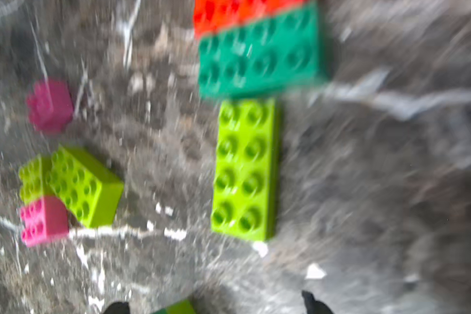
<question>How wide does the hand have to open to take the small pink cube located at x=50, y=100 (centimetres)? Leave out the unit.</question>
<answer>4</answer>
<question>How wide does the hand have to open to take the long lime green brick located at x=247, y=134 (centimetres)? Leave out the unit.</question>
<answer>3</answer>
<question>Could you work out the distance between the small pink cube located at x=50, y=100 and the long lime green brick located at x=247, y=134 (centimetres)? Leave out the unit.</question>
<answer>19</answer>
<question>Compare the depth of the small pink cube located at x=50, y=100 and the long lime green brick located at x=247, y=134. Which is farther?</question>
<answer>small pink cube</answer>
